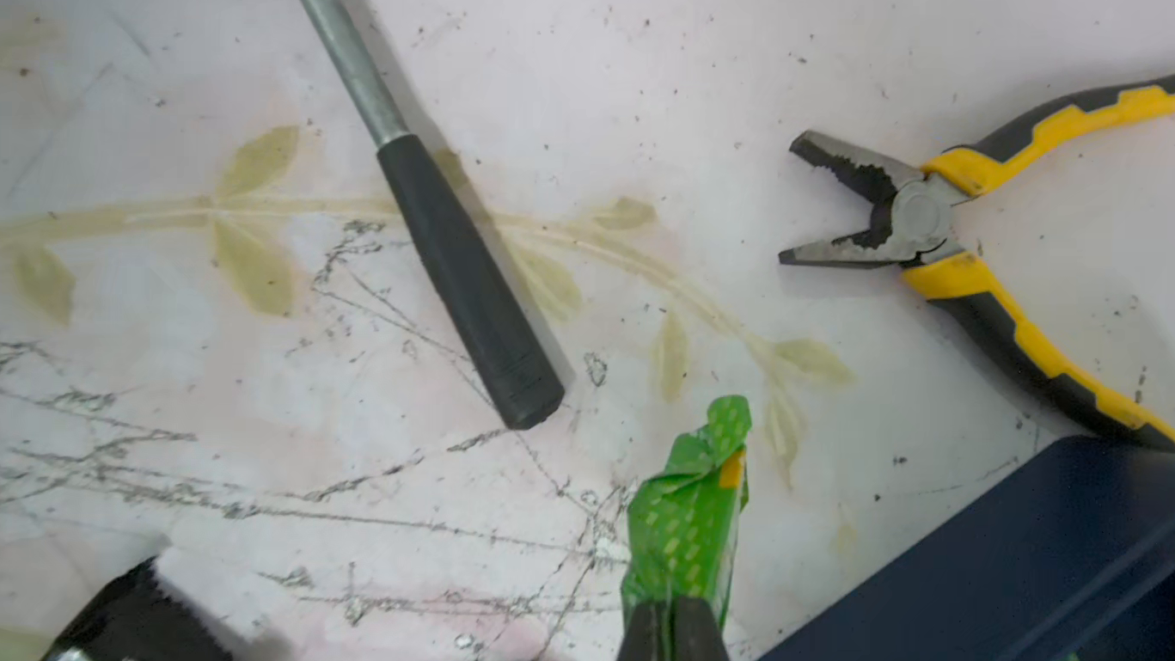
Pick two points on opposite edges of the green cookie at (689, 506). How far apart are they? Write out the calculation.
Physical span ~ 2.3 cm
Opposite edges: (630, 502), (741, 511)
Span in the image = sqrt((741 - 630)**2 + (511 - 502)**2) = 111 px
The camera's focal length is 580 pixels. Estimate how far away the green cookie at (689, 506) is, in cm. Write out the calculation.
Distance from the camera = focal length * physical span / span in the image = 580 * 2.3 / 111 = 12.0 cm
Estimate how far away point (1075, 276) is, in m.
0.207
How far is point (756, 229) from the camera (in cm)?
18.6
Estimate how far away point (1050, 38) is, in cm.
20.8
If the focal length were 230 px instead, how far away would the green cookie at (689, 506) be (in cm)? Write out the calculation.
Distance from the camera = focal length * physical span / span in the image = 230 * 2.3 / 111 = 4.8 cm
